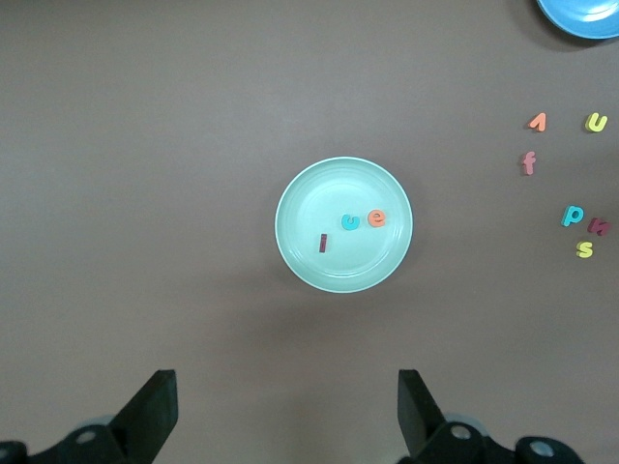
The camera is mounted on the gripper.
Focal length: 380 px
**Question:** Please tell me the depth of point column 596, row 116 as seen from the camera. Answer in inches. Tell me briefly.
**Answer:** 21.0 in or so.

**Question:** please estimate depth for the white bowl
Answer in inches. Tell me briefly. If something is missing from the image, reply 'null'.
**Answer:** null

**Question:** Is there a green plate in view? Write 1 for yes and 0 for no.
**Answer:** 1

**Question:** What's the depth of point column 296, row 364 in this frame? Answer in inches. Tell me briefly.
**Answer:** Point column 296, row 364 sits about 23.5 in away.

